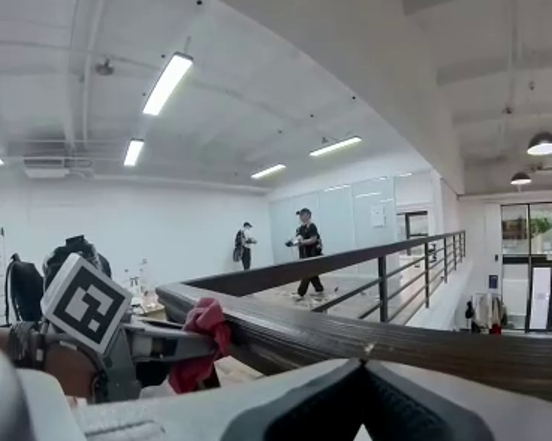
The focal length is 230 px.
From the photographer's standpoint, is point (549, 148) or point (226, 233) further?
point (226, 233)

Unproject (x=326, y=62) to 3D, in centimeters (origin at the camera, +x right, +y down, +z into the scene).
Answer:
(23.3, -96.6, 124.2)

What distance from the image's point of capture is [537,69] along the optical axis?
156.5 cm

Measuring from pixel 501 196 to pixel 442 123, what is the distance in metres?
3.857

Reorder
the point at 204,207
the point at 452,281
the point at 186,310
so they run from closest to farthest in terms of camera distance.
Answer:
the point at 186,310, the point at 452,281, the point at 204,207

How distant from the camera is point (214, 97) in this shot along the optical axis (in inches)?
160.95

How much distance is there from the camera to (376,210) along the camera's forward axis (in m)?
4.657

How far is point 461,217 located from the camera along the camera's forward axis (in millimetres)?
5286

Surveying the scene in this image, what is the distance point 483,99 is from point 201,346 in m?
5.103

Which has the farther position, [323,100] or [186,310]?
[323,100]

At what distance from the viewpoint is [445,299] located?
87.40 inches

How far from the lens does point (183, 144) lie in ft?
18.957

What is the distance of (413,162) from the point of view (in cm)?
434.8

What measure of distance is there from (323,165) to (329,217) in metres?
1.441

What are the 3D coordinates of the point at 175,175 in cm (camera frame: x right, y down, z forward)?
(-250.2, -110.8, 589.0)

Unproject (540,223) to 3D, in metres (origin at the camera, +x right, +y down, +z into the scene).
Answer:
(7.334, -0.204, 3.530)

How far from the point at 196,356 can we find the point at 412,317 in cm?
230.0

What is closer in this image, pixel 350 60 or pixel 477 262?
pixel 350 60

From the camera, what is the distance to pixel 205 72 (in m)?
3.387

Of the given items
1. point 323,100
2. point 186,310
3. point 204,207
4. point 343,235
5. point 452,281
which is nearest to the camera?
point 186,310

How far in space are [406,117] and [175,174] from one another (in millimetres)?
5496

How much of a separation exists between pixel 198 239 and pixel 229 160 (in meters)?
2.310

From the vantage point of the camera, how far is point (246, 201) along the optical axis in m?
7.264
